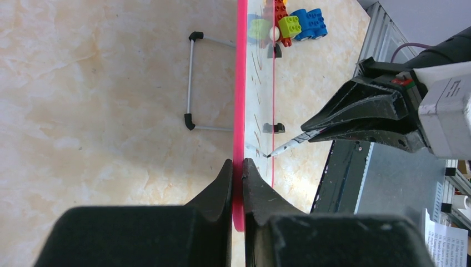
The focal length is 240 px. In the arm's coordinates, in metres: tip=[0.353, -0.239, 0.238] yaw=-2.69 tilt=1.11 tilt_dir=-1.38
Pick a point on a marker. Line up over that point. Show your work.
Marker: pixel (306, 136)
Where the gripper would land: (166, 170)
Offset right in the picture ≈ 0.131 m
Offset up in the picture ≈ 0.040 m
Picture right, in the arm's axes = (cos(yaw), sin(yaw)) = (cos(-2.69), sin(-2.69)) = (-0.900, -0.436)
Picture up, in the arm's axes = (-sin(yaw), cos(yaw)) = (0.436, -0.900)
Move = offset right · picture right + offset up · picture up = 0.131 · (-0.900, -0.436) + 0.040 · (0.436, -0.900) = (-0.100, -0.093) m
Goal = tip + move = (0.353, -0.239) + (-0.100, -0.093) = (0.253, -0.332) m
Distance to move = √((-0.100)² + (-0.093)²) = 0.137 m
Lined up already (within 0.02 m)? 0.137 ≥ 0.02, so no
